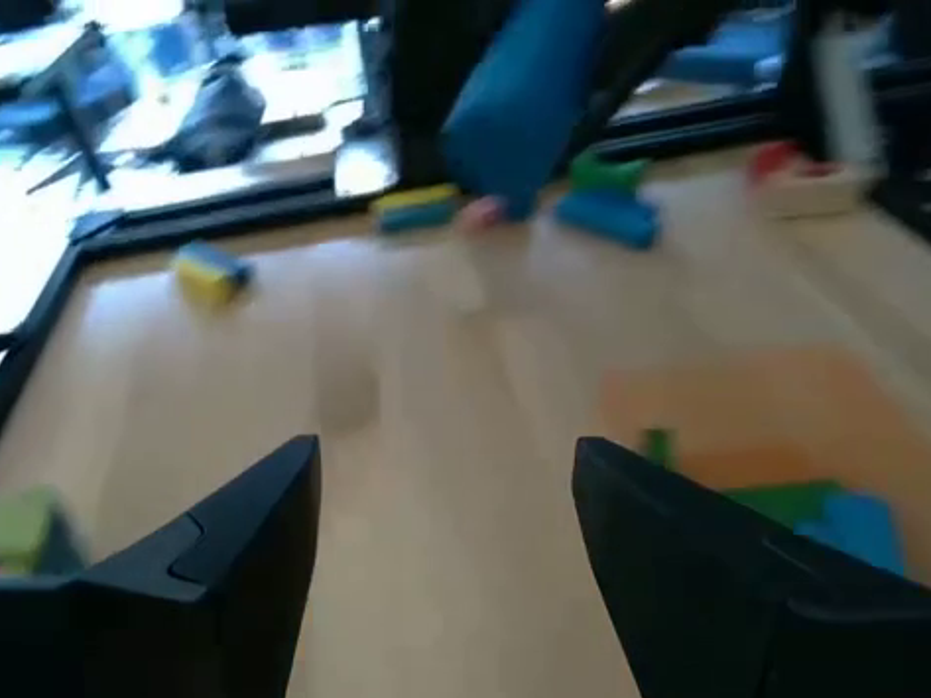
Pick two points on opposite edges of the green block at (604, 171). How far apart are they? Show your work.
Physical span ≈ 6.7 cm
Edges: (569, 170), (644, 173)
Span in the image = √((644 − 569)² + (173 − 170)²) = 75 px
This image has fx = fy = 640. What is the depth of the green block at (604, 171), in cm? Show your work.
Depth = focal length × physical span ÷ span in the image = 640 × 6.7 ÷ 75 = 57.2 cm
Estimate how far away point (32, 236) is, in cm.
283.1
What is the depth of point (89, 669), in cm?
4.0
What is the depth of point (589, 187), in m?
0.588
